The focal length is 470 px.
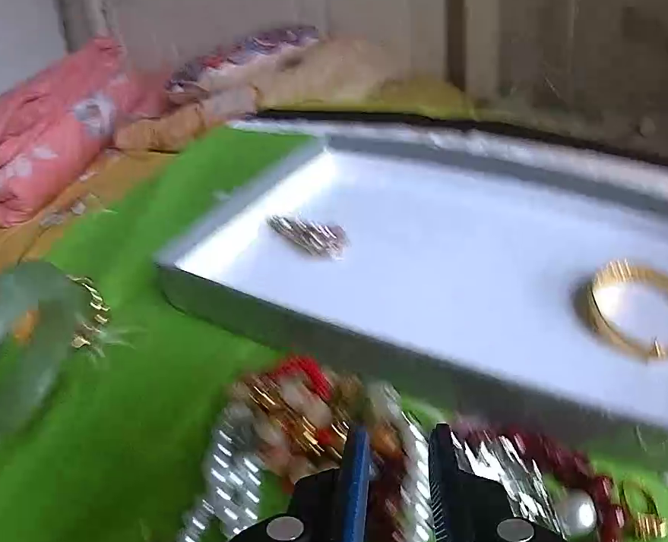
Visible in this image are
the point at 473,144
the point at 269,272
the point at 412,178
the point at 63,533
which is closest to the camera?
the point at 63,533

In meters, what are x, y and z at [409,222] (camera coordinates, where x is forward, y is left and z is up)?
(0.281, -0.045, 0.030)

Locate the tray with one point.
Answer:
(240,281)

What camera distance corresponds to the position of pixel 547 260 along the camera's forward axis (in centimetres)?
23.5

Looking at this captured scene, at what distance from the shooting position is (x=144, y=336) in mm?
239

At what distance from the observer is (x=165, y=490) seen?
6.39 inches

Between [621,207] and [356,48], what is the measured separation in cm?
91.8

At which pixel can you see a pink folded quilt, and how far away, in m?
(27, 137), 0.857 m

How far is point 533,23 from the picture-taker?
860mm

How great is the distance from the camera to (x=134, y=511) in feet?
0.512

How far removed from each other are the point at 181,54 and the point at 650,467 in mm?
1667

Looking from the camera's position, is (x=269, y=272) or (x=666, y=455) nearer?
(x=666, y=455)

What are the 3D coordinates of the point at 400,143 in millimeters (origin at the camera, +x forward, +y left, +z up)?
(316, -44, 90)

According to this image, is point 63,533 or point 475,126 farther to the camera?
point 475,126

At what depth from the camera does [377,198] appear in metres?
0.310

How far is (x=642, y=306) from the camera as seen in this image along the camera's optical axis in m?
0.197

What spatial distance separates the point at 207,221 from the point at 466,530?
0.225m

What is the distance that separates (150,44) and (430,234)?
64.59 inches

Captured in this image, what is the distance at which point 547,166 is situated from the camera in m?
0.266
